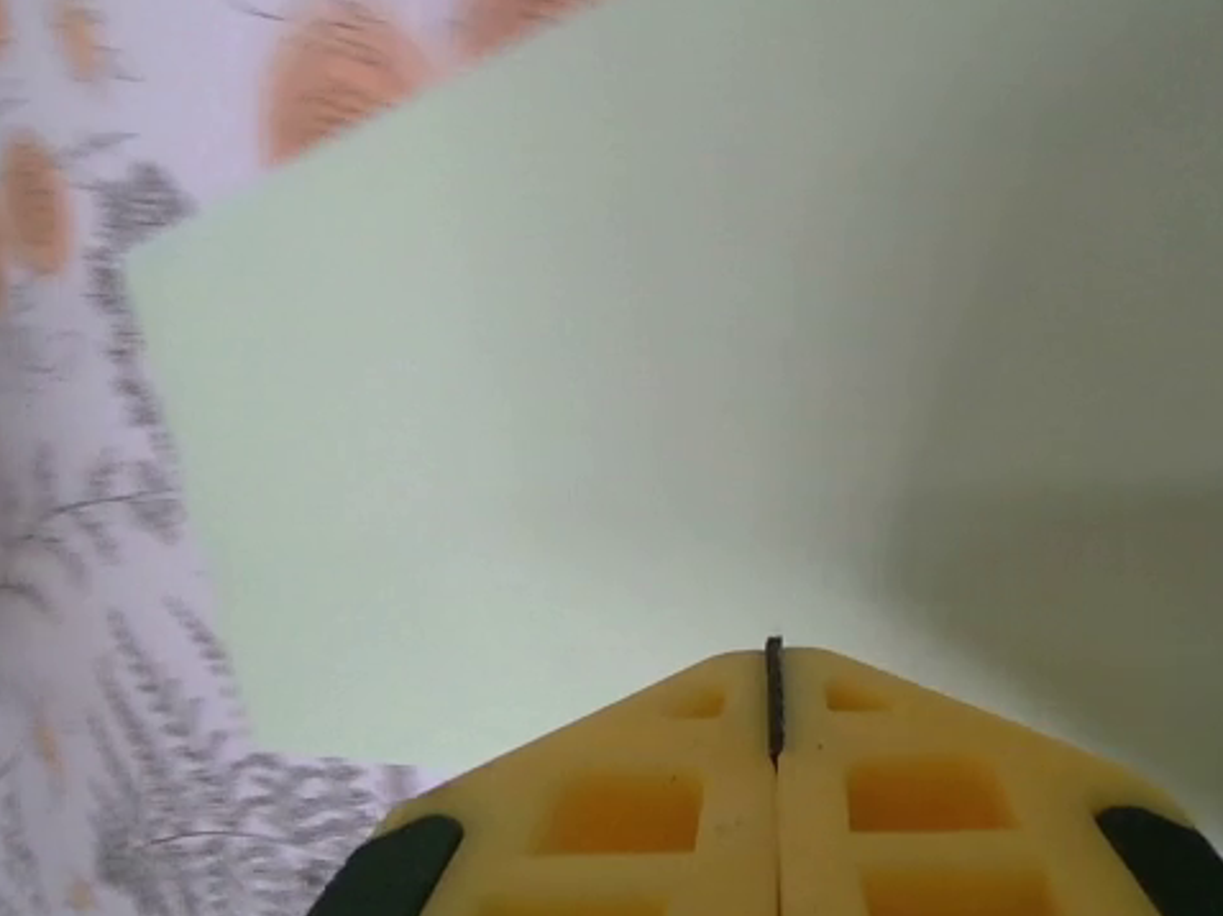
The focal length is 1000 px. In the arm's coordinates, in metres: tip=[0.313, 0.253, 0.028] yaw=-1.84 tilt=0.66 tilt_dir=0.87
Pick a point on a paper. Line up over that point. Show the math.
Paper: pixel (756, 341)
Going straight down, the gripper lands at: (863, 625)
Error right in the picture ~ -0.013 m
Error up in the picture ~ 0.031 m
Picture right, in the arm's axes = (cos(yaw), sin(yaw)) = (cos(-1.84), sin(-1.84)) = (-0.266, -0.964)
Picture up, in the arm's axes = (-sin(yaw), cos(yaw)) = (0.964, -0.266)
Move = error right * picture right + error up * picture up = -0.013 * (-0.266, -0.964) + 0.031 * (0.964, -0.266) = (0.033, 0.004) m
Goal = tip + move = (0.313, 0.253) + (0.033, 0.004) = (0.346, 0.257) m
Distance to move = sqrt(0.033**2 + 0.004**2) = 0.033 m
Lined up before moving (within 0.02 m)? 0.033 >= 0.02, so no
